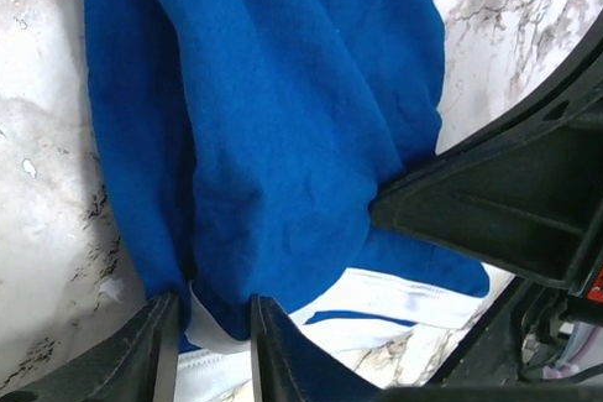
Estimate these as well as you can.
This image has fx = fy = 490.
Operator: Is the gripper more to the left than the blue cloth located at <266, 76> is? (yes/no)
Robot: yes
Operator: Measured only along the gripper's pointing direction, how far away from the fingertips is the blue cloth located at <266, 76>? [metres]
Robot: Approximately 0.056 m.
